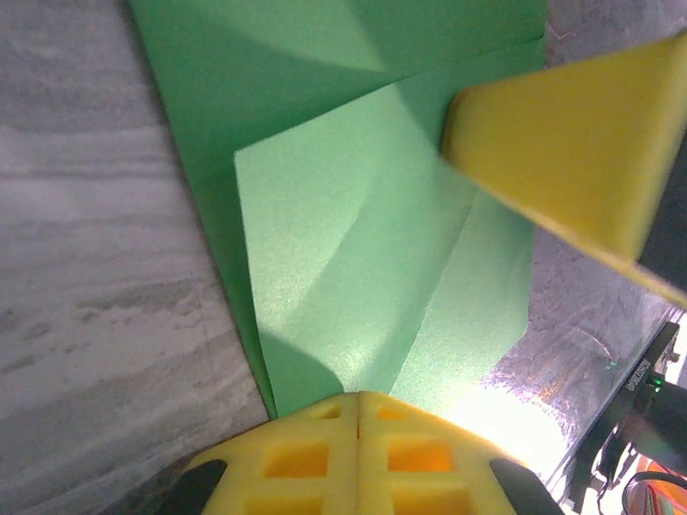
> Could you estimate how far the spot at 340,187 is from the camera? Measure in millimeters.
73 mm
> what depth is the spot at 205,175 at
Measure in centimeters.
5.6 cm
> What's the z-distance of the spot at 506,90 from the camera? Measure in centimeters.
7.6 cm
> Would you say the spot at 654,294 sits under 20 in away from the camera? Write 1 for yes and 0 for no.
1
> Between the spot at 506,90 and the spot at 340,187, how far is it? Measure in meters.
0.035 m
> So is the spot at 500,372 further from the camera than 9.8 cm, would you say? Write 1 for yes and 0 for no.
1
